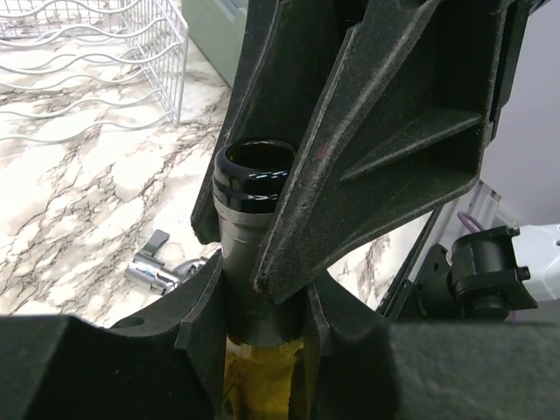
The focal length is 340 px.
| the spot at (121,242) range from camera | 363 mm |
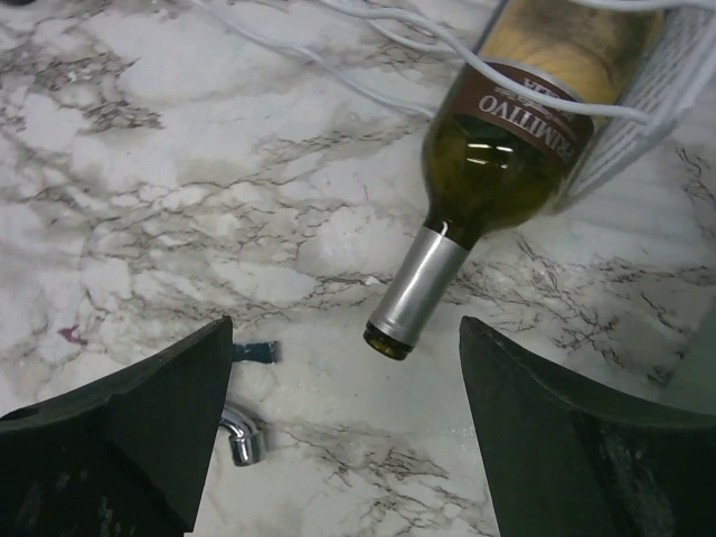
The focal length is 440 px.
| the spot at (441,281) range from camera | 222 mm |
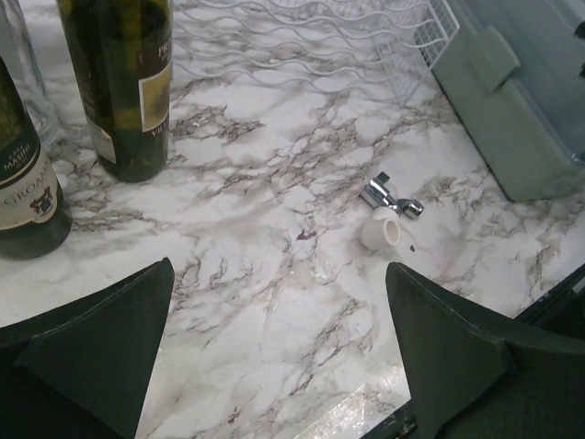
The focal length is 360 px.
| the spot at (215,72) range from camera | 514 mm |
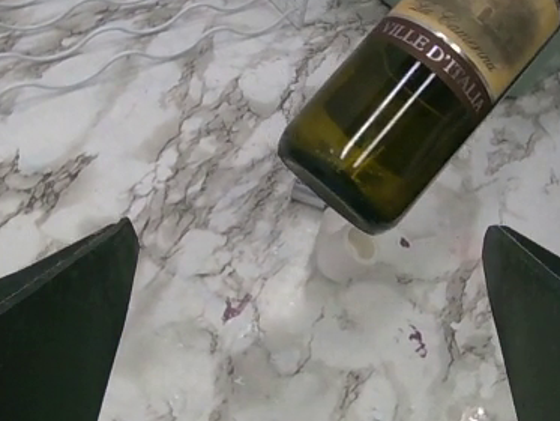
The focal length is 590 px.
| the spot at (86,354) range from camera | 127 mm |
